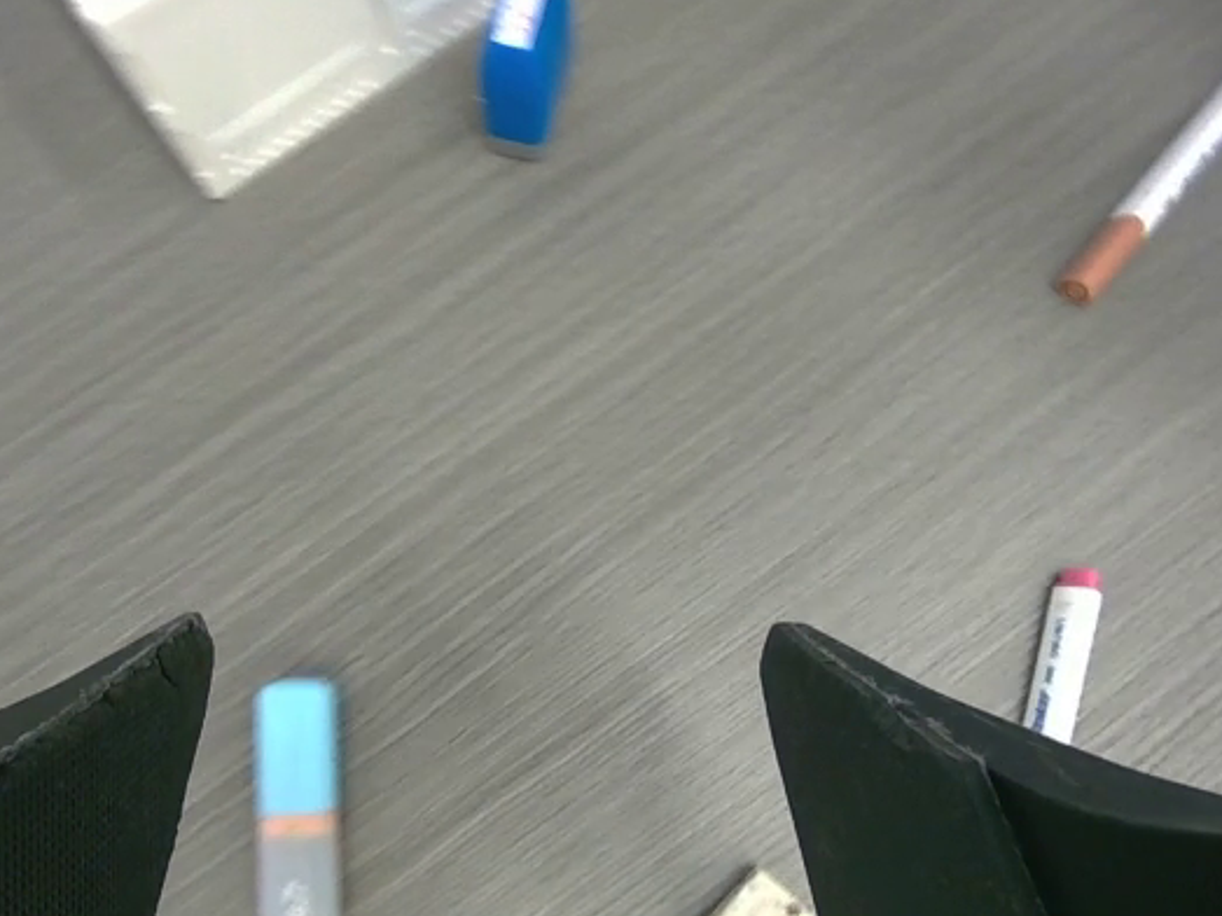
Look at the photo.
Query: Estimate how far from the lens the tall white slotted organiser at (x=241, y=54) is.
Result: About 29.0cm
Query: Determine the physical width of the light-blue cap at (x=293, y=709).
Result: About 2.4cm
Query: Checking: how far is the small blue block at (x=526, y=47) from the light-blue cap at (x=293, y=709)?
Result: About 21.6cm
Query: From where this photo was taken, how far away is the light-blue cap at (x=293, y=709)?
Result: About 27.6cm
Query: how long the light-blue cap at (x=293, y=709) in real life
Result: About 4.0cm
